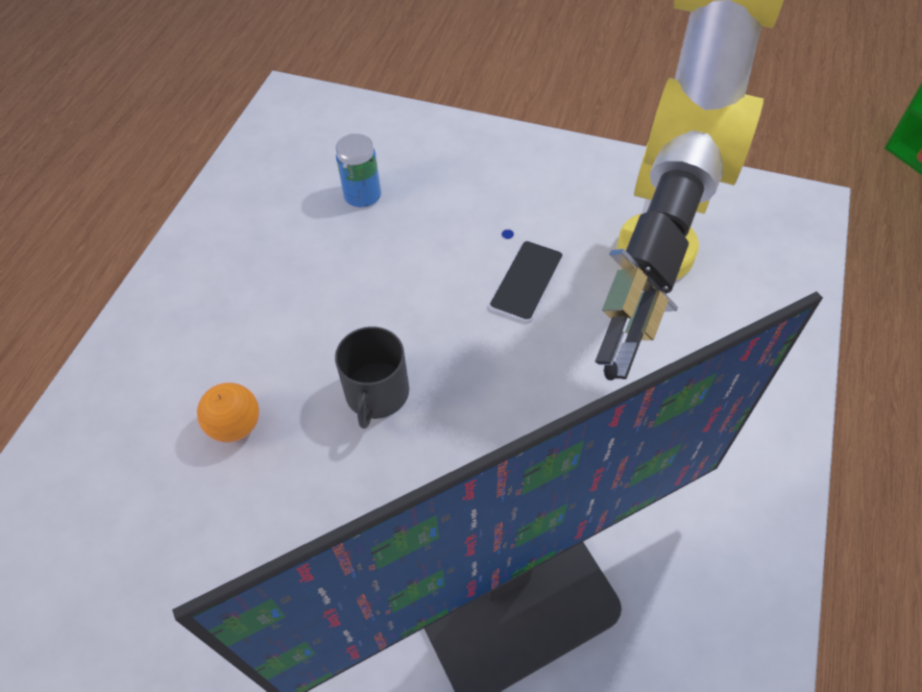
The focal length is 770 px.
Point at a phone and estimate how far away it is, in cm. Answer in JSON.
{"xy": [526, 282], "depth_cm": 118.2}
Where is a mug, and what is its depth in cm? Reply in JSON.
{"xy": [373, 364], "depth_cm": 111.0}
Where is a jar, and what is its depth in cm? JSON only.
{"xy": [358, 170], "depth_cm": 120.8}
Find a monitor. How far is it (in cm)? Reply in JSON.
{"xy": [497, 535], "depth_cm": 69.8}
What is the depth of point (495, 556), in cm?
74.7
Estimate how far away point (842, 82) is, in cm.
260.2
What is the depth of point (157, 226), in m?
2.30
